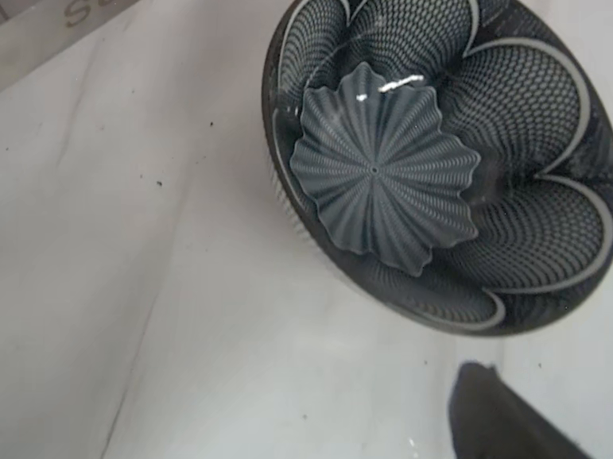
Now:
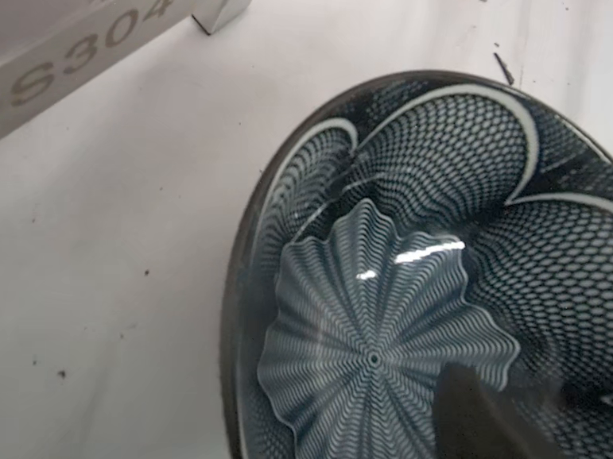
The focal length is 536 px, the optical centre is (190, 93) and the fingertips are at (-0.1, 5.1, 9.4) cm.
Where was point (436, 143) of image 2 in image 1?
[408, 13]
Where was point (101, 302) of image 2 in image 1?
[181, 142]
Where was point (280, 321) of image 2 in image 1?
[305, 140]
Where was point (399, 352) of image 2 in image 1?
[392, 167]
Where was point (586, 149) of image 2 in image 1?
[509, 4]
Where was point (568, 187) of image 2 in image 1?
[501, 34]
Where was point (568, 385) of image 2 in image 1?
[513, 174]
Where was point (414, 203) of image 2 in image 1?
[399, 64]
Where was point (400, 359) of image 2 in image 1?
[393, 171]
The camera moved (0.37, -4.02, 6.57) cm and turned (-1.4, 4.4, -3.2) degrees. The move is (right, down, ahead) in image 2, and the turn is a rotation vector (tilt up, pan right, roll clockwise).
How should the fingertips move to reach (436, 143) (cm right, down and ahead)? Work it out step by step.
Same point in image 1: (408, 13)
Lens distortion: small, but non-square pixels can throw off triangulation
Estimated depth ≈ 13.6 cm
Right of the camera = (x − centre x) × depth ÷ focal length = (436 − 190) × 13.6 ÷ 536 = 6.2 cm
Down from the camera = (y − centre y) × depth ÷ focal length = (143 − 93) × 13.6 ÷ 536 = 1.3 cm
From the fingertips = (right, down, depth) − fingertips = (6.2, 1.3, 13.6) − (-0.1, 5.1, 9.4) = (6.3, -3.8, 4.2) cm
Between the fingers? no
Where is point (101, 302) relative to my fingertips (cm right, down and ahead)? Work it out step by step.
Same point in image 1: (181, 142)
Lens distortion: small
Corrected for the turn = (181, 142) rotated by (1.4, -4.4, 3.2) degrees = (137, 127)
Disparity in y = 127 − 302 = -175 px
Pixels from centre = 127 − 93 = 34 px
Depth = (focal length × move down − pixels from centre × move ahead) ÷ disparity = (536 × (-4.02) − 34 × 6.57) ÷ (-175) = (-2154.72 − 223.38) ÷ (-175) = -2378.1 ÷ (-175) = 13.6 cm
Right of the camera ≈ -2.2 cm
Down from the camera ≈ 4.9 cm
From the fingertips = (right, down, depth) − fingertips = (-2.2, 4.9, 13.6) − (-0.1, 5.1, 9.4) = (-2.1, -0.2, 4.2) cm
Between the fingers? no
